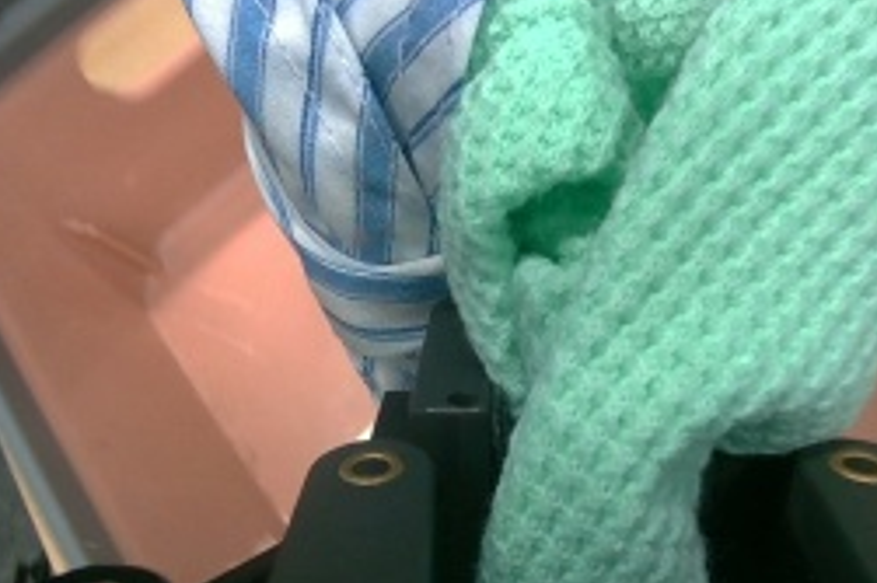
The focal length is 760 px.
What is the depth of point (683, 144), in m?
0.069
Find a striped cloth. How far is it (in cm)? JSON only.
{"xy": [337, 22], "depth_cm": 8.5}
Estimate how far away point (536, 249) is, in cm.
8.5
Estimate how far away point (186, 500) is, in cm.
21.1
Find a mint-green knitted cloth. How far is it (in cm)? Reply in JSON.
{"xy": [749, 106], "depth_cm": 6.7}
